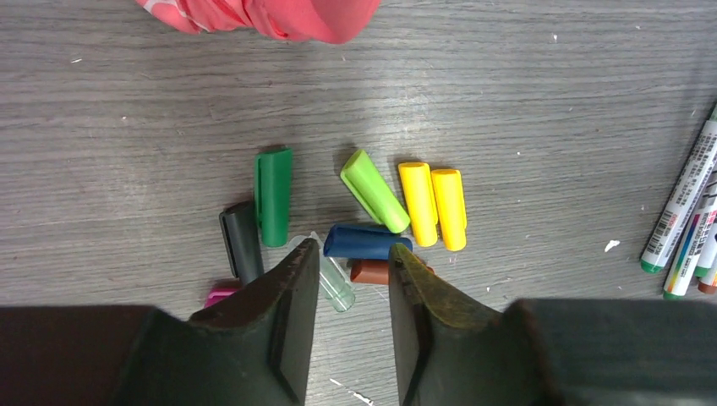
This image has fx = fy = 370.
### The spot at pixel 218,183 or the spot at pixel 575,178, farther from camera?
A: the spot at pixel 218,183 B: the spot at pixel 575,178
B

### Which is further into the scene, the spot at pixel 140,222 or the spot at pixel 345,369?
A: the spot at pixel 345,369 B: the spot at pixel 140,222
A

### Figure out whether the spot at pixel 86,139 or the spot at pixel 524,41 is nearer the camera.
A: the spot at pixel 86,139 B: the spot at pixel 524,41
A

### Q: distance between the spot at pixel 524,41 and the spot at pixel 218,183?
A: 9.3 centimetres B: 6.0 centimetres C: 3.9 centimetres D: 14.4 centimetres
D

